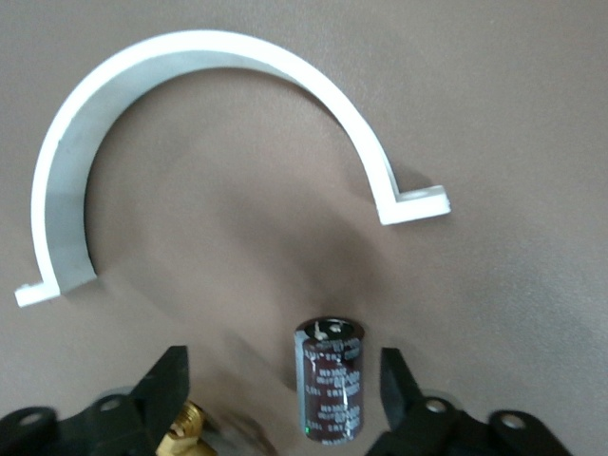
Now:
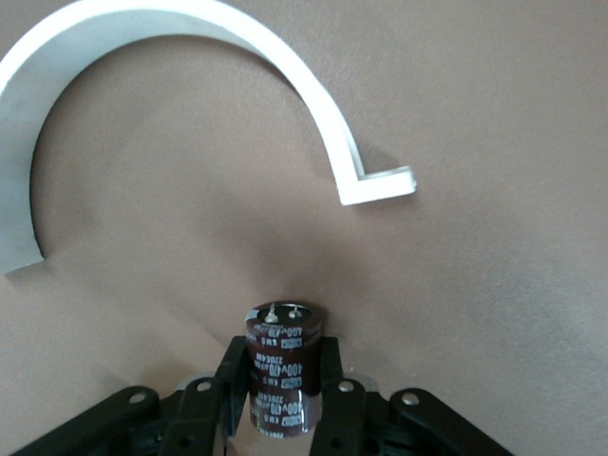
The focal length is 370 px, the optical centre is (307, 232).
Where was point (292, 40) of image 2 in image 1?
[328, 70]
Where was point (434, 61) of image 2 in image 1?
[464, 86]
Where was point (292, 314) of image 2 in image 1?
[334, 329]
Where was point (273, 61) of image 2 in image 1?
[312, 91]
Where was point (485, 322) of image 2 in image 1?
[517, 330]
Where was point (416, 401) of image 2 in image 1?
on the gripper
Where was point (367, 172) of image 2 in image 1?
[401, 191]
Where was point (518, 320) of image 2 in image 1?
[548, 328]
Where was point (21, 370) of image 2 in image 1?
[76, 378]
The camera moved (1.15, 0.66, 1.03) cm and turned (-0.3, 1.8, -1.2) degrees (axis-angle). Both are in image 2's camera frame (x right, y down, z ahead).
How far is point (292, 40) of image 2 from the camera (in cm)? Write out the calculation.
Same point in image 1: (328, 70)
Lens distortion: small
With the camera's turn undone = (328, 70) rotated by (0.3, -1.8, 1.2) degrees = (320, 68)
Disparity in x = 320 - 292 = 28 px
Pixels from centre = 320 - 307 = 13 px
Depth = (focal length × move right - pixels from centre × move ahead) / disparity = (370 × 1.15 - 13 × 1.03) / 28 = (425.5 - 13.39) / 28 = 412.11 / 28 = 14.7 cm
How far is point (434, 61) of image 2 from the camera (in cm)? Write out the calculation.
Same point in image 1: (464, 86)
Lens distortion: small
With the camera's turn undone = (464, 86) rotated by (0.3, -1.8, 1.2) degrees = (454, 89)
Disparity in y = 89 - 61 = 28 px
Pixels from centre = 89 - 232 = -143 px
Depth = (focal length × move down - pixels from centre × move ahead) / disparity = (370 × 0.66 - (-143) × 1.03) / 28 = (244.2 - (-147.29)) / 28 = 391.49 / 28 = 14.0 cm
